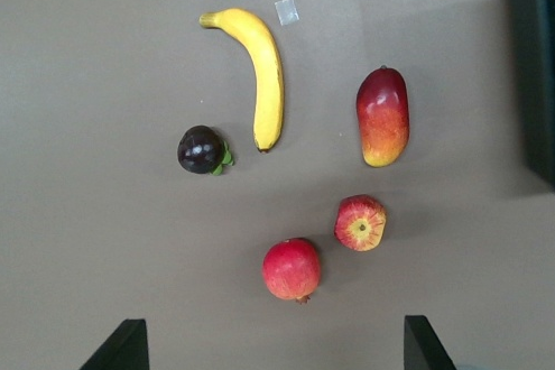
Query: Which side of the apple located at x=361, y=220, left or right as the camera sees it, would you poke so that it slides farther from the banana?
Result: left
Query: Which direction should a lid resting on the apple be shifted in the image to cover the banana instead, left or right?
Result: left
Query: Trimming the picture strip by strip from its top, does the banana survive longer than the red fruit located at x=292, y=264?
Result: no
